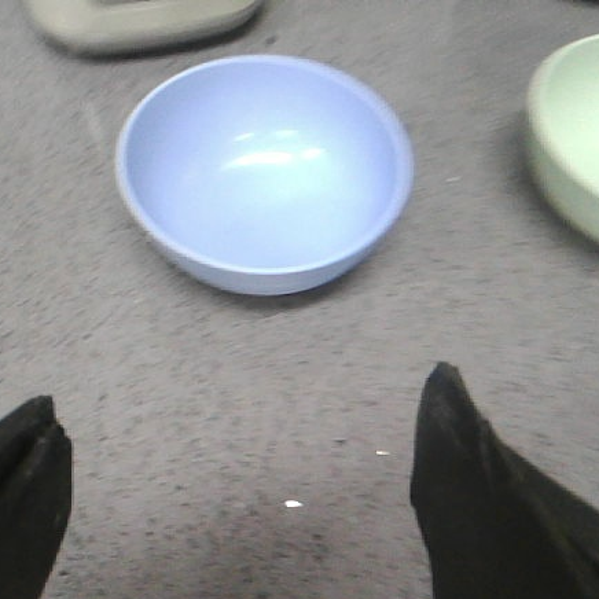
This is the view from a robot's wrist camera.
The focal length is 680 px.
**Is the robot's tool lined up with the blue bowl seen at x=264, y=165, allowing 3cm of error?**
yes

**how far ahead of the gripper tips is the blue bowl along its axis
I need it in cm.**
roughly 26.8cm

